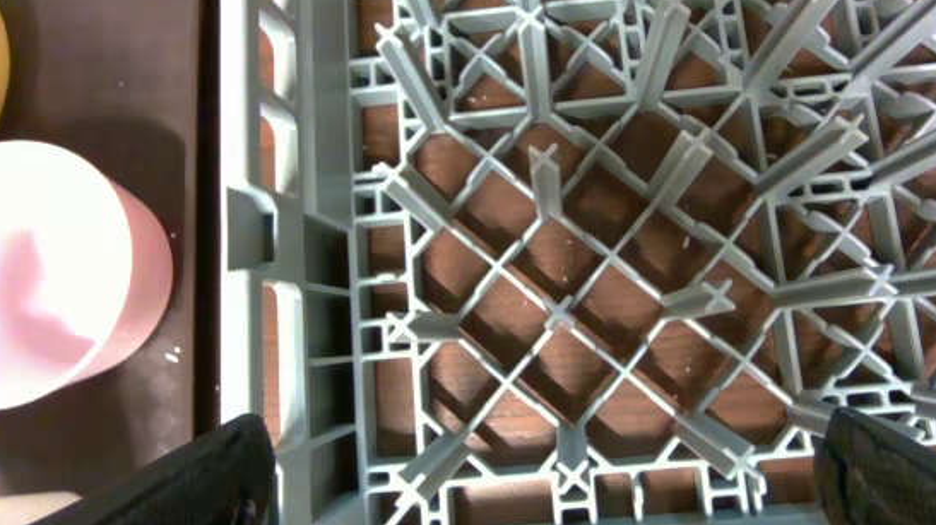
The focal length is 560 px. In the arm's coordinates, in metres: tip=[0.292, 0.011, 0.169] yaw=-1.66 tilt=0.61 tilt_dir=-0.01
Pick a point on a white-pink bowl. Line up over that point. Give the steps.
White-pink bowl: at (82, 253)
Where the gripper would land: (555, 395)
Gap right in the picture ~ -0.245 m
Gap up in the picture ~ 0.067 m
Picture right, in the arm's axes = (cos(yaw), sin(yaw)) = (cos(-1.66), sin(-1.66)) = (-0.089, -0.996)
Picture up, in the arm's axes = (-sin(yaw), cos(yaw)) = (0.996, -0.089)
Move = gap right * picture right + gap up * picture up = -0.245 * (-0.089, -0.996) + 0.067 * (0.996, -0.089) = (0.089, 0.238) m
Goal = tip + move = (0.292, 0.011) + (0.089, 0.238) = (0.381, 0.249) m
Length of the move = sqrt(0.089**2 + 0.238**2) = 0.254 m
Lined up to begin with (within 0.02 m)? 0.254 >= 0.02, so no
